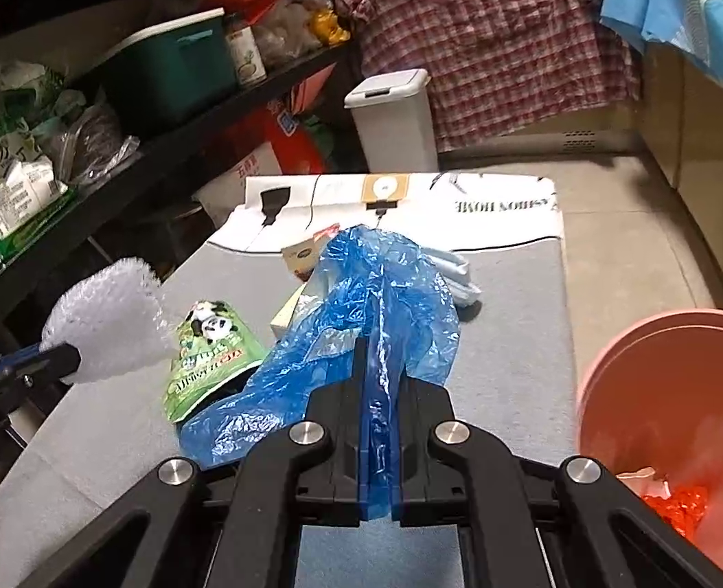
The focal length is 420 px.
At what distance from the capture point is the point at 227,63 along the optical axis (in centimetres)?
66.6

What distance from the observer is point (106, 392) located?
0.364m

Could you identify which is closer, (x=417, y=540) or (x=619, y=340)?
(x=417, y=540)

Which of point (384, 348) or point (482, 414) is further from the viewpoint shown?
point (482, 414)

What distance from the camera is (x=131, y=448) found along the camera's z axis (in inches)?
12.21

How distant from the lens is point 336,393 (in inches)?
3.83

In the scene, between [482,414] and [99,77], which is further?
[99,77]

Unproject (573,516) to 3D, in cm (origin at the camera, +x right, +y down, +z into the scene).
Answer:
(3.6, 4.0, 6.0)

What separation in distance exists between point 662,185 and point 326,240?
1028 mm

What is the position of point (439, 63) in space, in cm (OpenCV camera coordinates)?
(21.7, -64.4, 104.5)

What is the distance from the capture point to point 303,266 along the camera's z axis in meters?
0.388

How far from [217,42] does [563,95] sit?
0.897 metres

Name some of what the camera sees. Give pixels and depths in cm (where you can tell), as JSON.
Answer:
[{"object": "pink bin", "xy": [714, 431], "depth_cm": 32.1}, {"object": "crumpled blue plastic bag", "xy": [371, 321]}]

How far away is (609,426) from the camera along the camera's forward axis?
0.365 m

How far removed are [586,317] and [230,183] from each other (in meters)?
0.695

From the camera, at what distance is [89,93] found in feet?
1.741

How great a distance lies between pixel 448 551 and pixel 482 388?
0.116 metres

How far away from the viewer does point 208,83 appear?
62.6 centimetres
